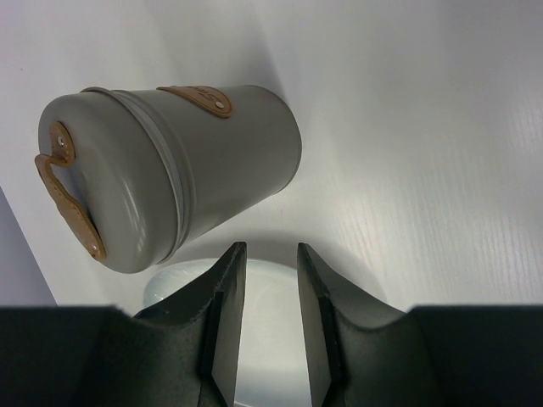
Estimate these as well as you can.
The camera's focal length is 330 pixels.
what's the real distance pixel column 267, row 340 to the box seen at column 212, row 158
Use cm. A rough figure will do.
~27 centimetres.
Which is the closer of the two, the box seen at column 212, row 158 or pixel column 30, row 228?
The box seen at column 212, row 158.
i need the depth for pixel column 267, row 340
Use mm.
~382 millimetres.
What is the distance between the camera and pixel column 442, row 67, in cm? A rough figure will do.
~22 centimetres.
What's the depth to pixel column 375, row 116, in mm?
~248 millimetres.
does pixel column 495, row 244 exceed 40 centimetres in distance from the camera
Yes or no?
No.
